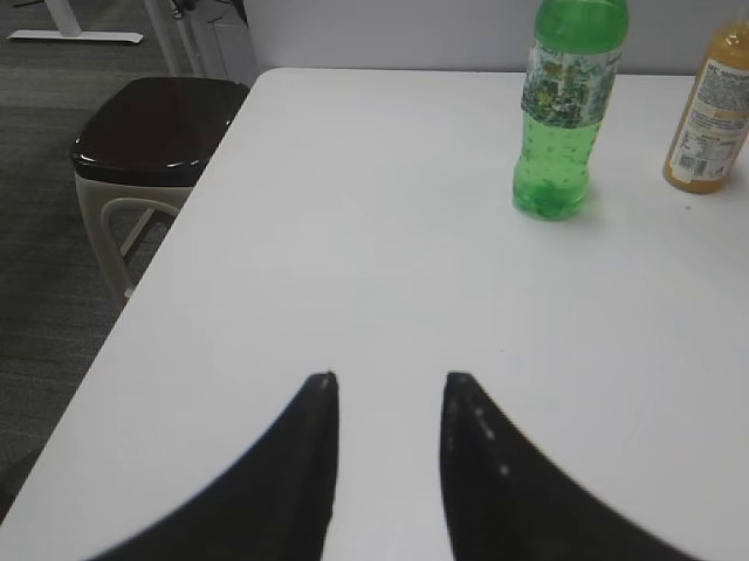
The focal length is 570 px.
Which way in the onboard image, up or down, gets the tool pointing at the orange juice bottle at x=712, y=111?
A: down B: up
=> B: up
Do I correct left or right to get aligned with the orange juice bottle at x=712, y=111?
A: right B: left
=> A: right
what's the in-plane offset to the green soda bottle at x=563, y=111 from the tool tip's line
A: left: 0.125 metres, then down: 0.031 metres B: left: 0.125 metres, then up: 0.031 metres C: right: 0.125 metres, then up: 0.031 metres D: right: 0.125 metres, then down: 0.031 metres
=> C: right: 0.125 metres, then up: 0.031 metres
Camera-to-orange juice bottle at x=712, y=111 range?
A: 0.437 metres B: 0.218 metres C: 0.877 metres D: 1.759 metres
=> A: 0.437 metres
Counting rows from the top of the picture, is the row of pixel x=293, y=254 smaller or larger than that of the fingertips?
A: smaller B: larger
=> A: smaller
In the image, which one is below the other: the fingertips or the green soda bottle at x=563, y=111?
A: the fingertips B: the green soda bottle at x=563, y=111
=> A: the fingertips
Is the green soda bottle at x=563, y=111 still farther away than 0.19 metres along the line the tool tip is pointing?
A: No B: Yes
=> B: Yes
